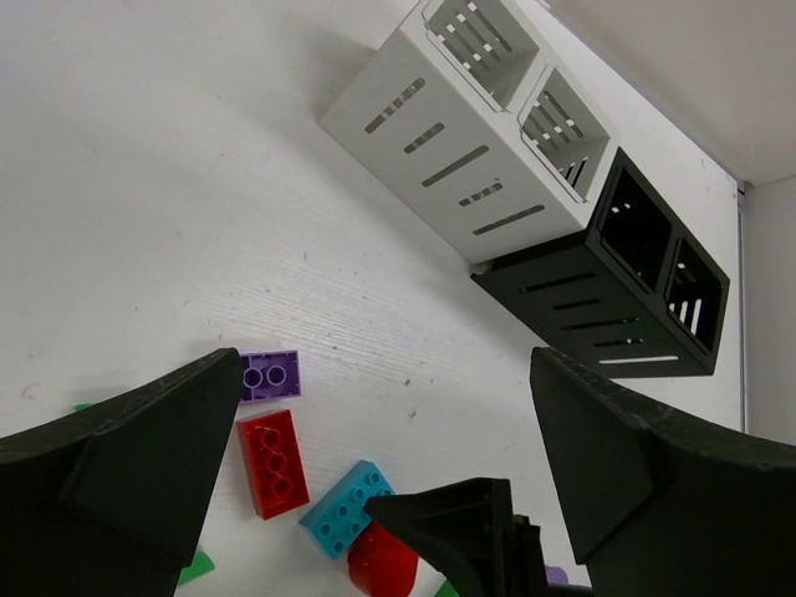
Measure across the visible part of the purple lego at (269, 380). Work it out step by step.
Real size ≈ 3.0 cm
Opposite edges: (268, 353), (270, 398)
Size in pixels = √((270 - 268)² + (398 - 353)²) = 45 px
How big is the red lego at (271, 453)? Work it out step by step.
Real size ≈ 6.3 cm
Opposite edges: (263, 417), (284, 512)
Size in pixels = √((284 - 263)² + (512 - 417)²) = 97 px
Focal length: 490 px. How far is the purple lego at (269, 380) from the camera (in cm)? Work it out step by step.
Depth = focal length × real size / size in pixels = 490 × 3.0 / 45 = 32.7 cm
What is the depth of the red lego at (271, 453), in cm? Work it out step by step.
Depth = focal length × real size / size in pixels = 490 × 6.3 / 97 = 31.8 cm
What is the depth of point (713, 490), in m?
0.062
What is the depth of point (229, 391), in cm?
14.2
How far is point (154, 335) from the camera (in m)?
0.308
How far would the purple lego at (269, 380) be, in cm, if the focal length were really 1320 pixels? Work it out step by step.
Depth = focal length × real size / size in pixels = 1320 × 3.0 / 45 = 88.0 cm
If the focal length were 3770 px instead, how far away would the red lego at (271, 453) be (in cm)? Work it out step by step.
Depth = focal length × real size / size in pixels = 3770 × 6.3 / 97 = 244.9 cm
